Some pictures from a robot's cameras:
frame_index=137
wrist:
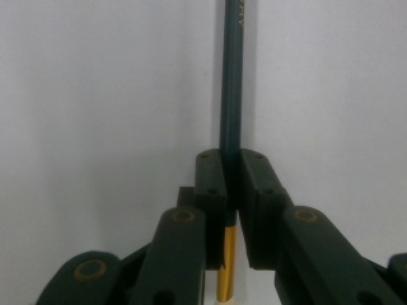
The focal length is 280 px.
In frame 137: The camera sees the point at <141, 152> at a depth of 13.3 centimetres.
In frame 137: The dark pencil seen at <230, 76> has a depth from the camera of 10.8 centimetres.
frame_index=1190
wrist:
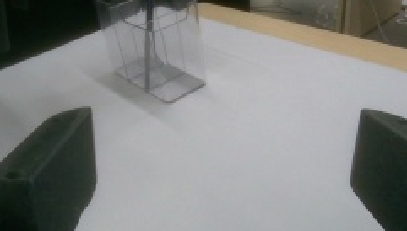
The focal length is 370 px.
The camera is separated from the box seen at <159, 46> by 36.5 centimetres.
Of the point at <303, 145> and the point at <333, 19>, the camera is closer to the point at <303, 145>.
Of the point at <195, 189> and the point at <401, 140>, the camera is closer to the point at <401, 140>.
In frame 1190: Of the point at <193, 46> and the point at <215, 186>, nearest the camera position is the point at <215, 186>.
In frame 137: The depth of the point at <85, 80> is 12.2 centimetres.
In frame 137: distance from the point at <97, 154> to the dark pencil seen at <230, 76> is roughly 7.3 centimetres
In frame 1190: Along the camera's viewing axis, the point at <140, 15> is 41.5 centimetres out.
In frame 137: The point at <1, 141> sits 13.1 centimetres from the camera.
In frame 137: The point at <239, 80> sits 11.2 centimetres from the camera.
